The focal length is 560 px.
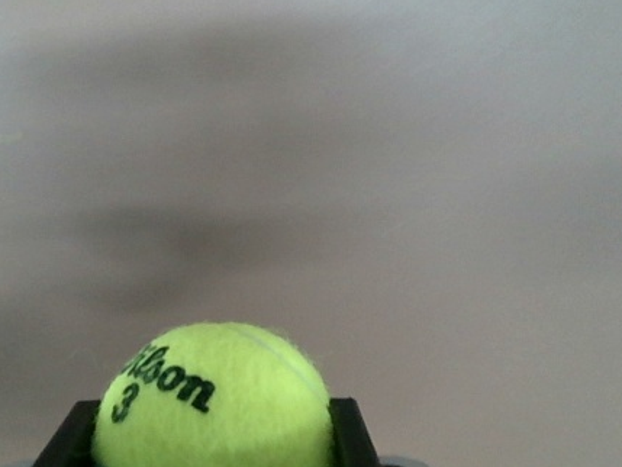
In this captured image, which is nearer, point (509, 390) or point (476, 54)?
point (476, 54)

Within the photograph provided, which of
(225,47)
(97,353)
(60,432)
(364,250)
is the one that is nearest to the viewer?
(60,432)

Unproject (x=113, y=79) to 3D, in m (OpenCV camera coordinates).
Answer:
(-0.109, -0.086, 0.299)

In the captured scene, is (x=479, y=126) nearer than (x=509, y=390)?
Yes

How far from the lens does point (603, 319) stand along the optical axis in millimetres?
344

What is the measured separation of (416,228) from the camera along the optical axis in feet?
1.074

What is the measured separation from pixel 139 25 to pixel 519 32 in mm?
196

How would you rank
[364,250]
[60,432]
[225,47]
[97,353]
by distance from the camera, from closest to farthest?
[60,432] < [225,47] < [364,250] < [97,353]

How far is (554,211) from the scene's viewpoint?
0.322 meters

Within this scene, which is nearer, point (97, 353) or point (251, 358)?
point (251, 358)

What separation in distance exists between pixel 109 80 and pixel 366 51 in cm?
14.0

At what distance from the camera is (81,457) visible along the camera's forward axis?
12.9cm

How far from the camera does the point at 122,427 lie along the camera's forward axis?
130 millimetres

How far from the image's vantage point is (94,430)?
0.138 metres

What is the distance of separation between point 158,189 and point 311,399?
0.208m

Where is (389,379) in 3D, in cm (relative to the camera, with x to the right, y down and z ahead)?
(4.8, 9.2, 36.3)

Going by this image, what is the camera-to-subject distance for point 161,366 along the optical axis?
13.7 cm

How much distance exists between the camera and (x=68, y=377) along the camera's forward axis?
14.48 inches

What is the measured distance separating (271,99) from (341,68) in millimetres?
40

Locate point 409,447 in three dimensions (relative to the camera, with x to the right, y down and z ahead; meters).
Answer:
(0.064, 0.140, 0.381)

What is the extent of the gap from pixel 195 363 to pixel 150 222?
0.207 meters

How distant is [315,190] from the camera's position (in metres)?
0.320

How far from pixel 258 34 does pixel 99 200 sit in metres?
0.135
